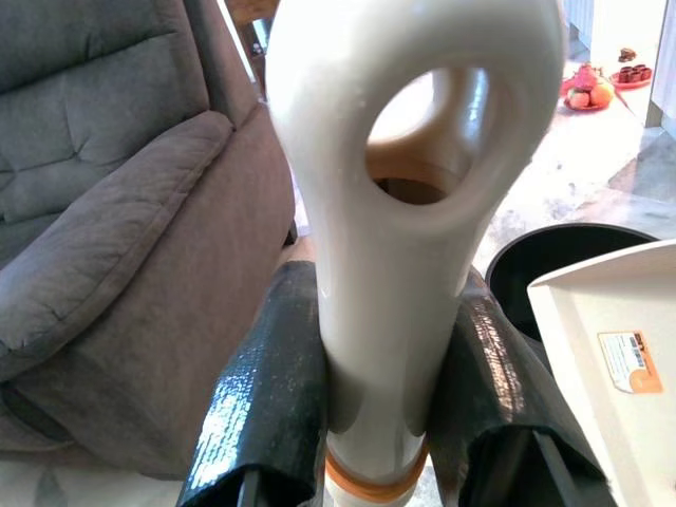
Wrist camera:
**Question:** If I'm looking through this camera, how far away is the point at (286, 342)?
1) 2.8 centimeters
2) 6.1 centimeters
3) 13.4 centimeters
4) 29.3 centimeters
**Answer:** 2

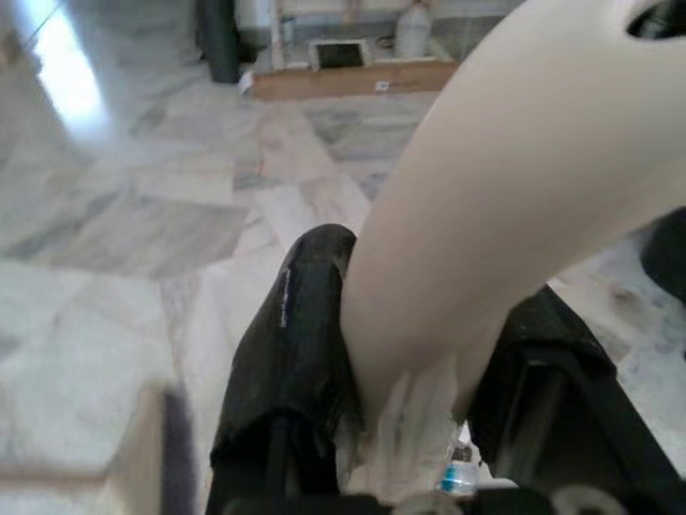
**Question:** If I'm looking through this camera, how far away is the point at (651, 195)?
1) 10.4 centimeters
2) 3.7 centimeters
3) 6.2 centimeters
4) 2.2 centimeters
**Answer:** 3

